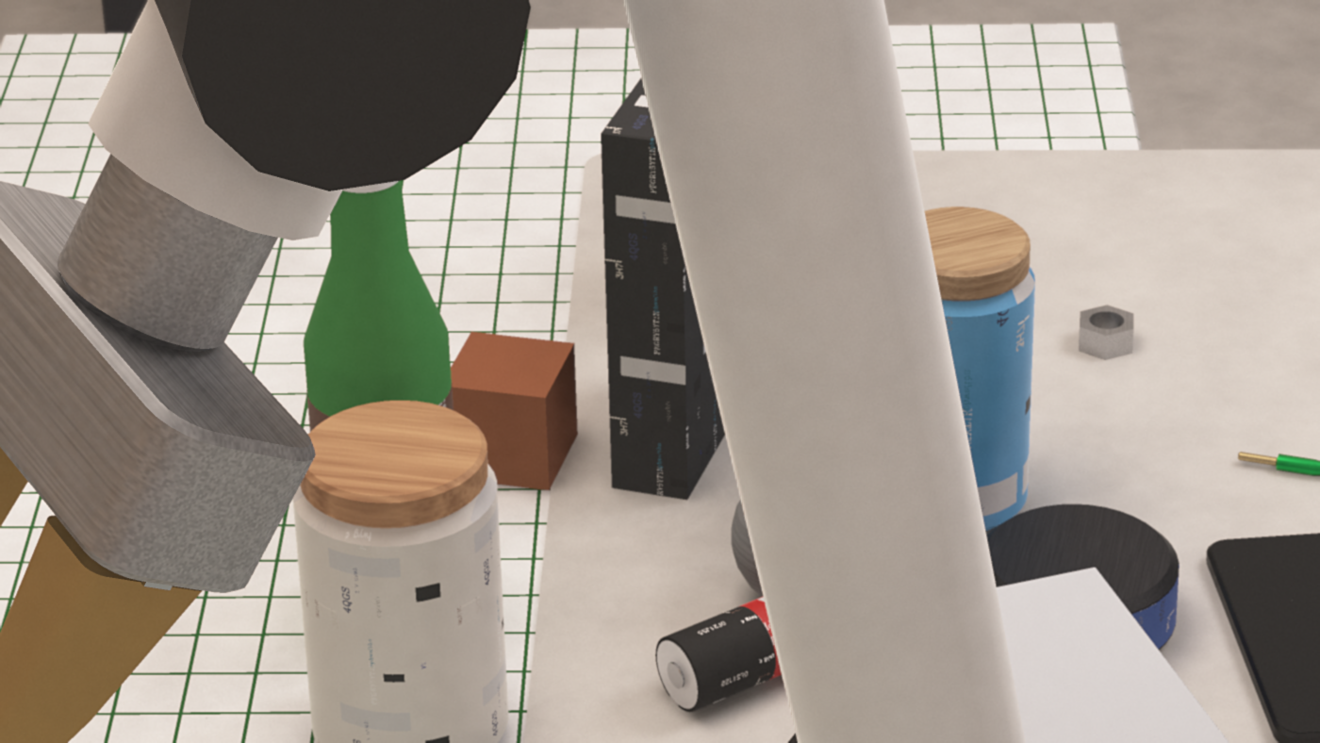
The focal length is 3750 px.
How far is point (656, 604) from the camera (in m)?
1.62
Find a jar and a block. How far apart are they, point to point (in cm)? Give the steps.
Jar: pixel (402, 578), depth ≈ 145.7 cm
Block: pixel (519, 404), depth ≈ 167.6 cm
Difference in the image plane ≈ 7.6 cm
Depth difference = 167.6 − 145.7 = 21.9 cm
Total distance = √(difference in the image plane² + depth difference²) = √(7.6² + 21.9²) = 23.2 cm
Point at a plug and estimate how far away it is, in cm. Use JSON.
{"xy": [1285, 463], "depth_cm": 169.3}
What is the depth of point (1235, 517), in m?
1.67
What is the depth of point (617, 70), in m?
2.06
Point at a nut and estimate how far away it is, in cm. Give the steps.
Location: (1106, 332)
Opposite edges: (1080, 331), (1132, 333)
Size in pixels = √((1132 − 1080)² + (333 − 331)²) = 52 px
True size ≈ 2.5 cm
Distance from the camera = focal length × true size / size in pixels = 3750 × 2.5 / 52 = 180.3 cm
